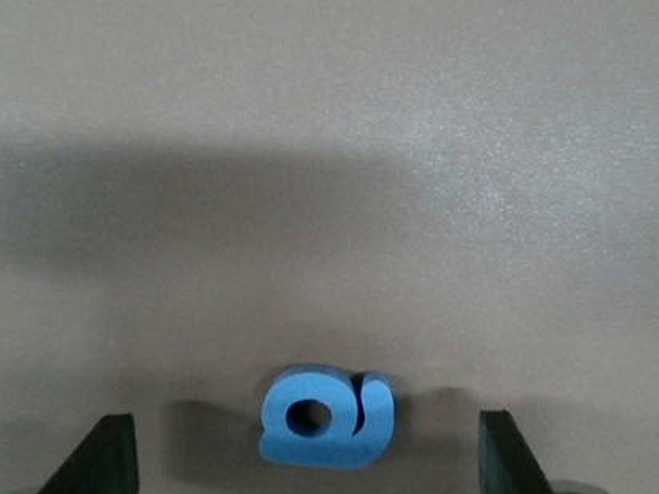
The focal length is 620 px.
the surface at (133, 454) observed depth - 15.5 centimetres
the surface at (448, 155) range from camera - 15.7 centimetres
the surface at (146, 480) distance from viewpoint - 16.6 centimetres
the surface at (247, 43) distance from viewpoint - 15.4 centimetres
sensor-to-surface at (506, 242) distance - 15.9 centimetres
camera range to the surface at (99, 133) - 15.7 centimetres
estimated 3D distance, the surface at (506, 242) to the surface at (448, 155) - 2.7 centimetres
